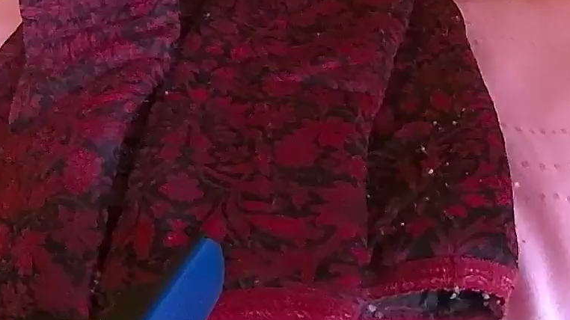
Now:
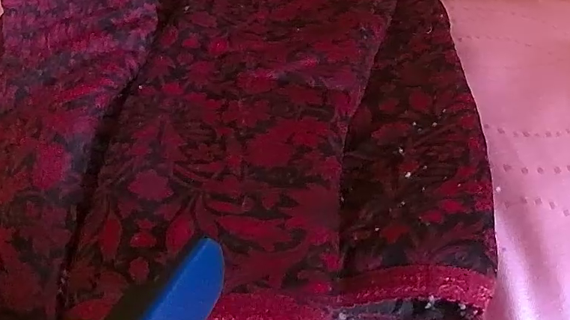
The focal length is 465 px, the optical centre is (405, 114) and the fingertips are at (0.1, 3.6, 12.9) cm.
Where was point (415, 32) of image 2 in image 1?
[432, 34]
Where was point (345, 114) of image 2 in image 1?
[368, 114]
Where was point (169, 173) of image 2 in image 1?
[199, 175]
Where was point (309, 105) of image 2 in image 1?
[332, 106]
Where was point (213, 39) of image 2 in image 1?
[236, 45]
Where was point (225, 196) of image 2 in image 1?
[255, 195]
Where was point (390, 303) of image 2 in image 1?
[417, 295]
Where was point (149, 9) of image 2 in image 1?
[173, 17]
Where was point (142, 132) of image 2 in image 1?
[170, 136]
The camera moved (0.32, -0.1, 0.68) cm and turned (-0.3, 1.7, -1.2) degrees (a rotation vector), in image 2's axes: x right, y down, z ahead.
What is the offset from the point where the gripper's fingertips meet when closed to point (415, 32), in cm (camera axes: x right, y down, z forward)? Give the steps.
In image 1: (432, 34)
Lens distortion: small
Without the rotation = (432, 34) rotated by (0.3, -1.7, 1.2) degrees = (420, 32)
Shift in x = 420 − 415 = 5 px, too small to triangulate
Depth by eye ≈ 25.0 cm
Right of the camera = (x − centre x) × depth ÷ focal length = (415 − 405) × 25.0 ÷ 465 = 0.5 cm
Down from the camera = (y − centre y) × depth ÷ focal length = (32 − 114) × 25.0 ÷ 465 = -4.4 cm
From the fingertips = (right, down, depth) − fingertips = (0.5, -4.4, 25.0) − (0.1, 3.6, 12.9) = (0.4, -8.0, 12.1) cm
If I closed now, would that point be between the fingertips? no
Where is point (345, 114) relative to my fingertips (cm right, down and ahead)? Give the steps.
In image 1: (368, 114)
Lens distortion: small
Without the rotation = (368, 114) rotated by (0.3, -1.7, 1.2) degrees = (354, 111)
Shift in x = 354 − 345 = 9 px, too small to triangulate
Depth by eye ≈ 18.6 cm
Right of the camera = (x − centre x) × depth ÷ focal length = (345 − 405) × 18.6 ÷ 465 = -2.4 cm
Down from the camera = (y − centre y) × depth ÷ focal length = (114 − 114) × 18.6 ÷ 465 = 0.0 cm
From the fingertips = (right, down, depth) − fingertips = (-2.4, 0.0, 18.6) − (0.1, 3.6, 12.9) = (-2.5, -3.6, 5.7) cm
If I closed now, would that point be between the fingertips? no
